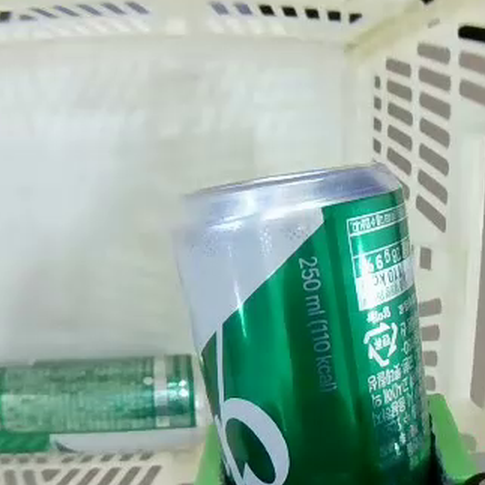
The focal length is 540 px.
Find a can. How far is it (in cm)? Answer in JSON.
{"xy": [296, 262], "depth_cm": 9.6}
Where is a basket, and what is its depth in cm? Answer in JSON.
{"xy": [36, 81], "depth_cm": 26.8}
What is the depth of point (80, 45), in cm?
27.0
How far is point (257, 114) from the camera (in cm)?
30.3
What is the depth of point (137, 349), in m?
0.310
